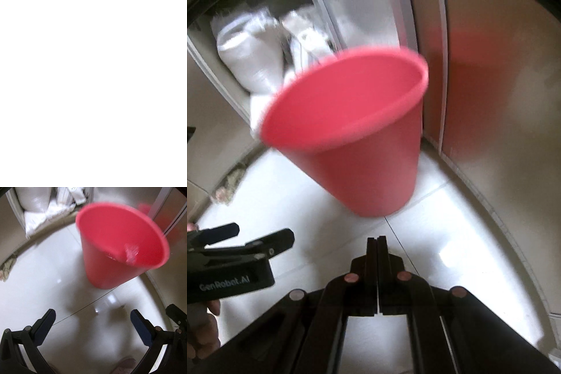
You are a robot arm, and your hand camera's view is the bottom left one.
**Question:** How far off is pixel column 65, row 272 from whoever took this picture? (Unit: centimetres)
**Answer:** 32.9 cm

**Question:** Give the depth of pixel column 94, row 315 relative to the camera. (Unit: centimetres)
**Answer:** 28.8 cm

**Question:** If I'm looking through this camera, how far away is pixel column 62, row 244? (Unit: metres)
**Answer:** 0.370 m

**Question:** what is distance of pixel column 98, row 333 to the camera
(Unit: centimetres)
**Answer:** 26.9 cm

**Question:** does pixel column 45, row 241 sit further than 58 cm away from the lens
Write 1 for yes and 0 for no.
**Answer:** 0

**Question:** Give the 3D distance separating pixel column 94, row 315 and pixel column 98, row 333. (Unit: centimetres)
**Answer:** 6.7 cm

